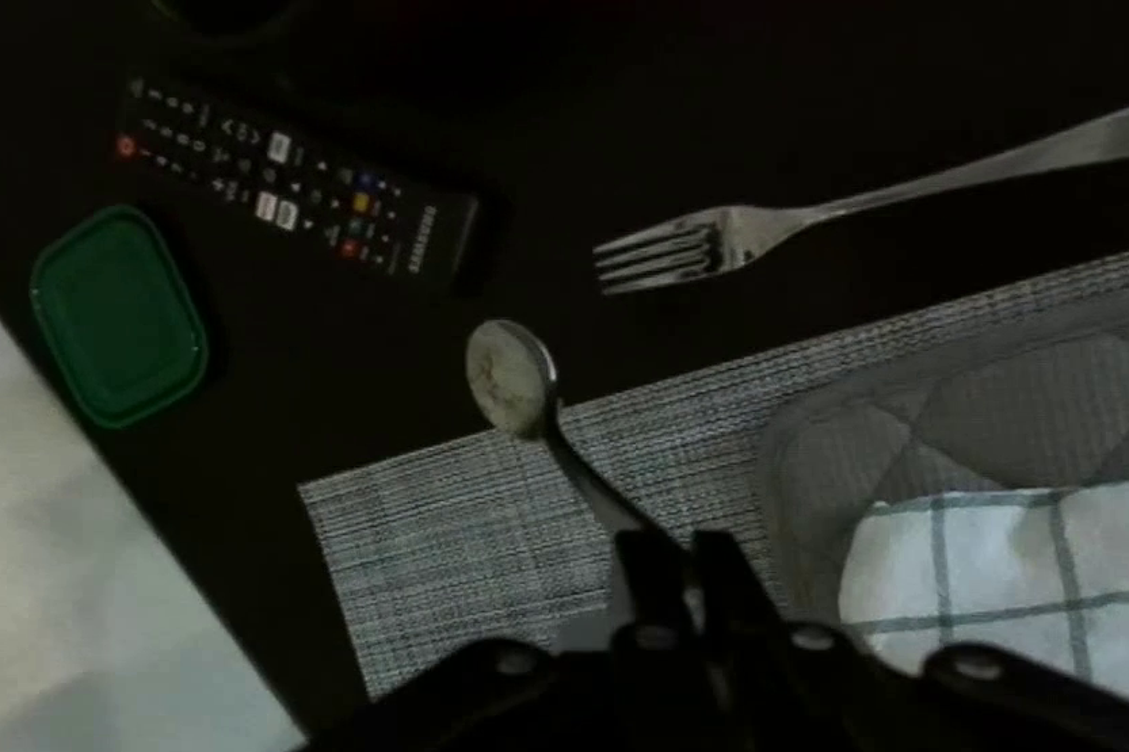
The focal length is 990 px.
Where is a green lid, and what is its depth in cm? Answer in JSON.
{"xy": [121, 319], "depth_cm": 47.5}
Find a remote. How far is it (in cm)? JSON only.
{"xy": [301, 183], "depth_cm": 39.6}
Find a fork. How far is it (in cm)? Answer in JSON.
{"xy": [836, 203], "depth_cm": 33.2}
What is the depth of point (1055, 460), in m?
0.32
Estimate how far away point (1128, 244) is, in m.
0.30
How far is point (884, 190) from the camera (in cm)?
32.6
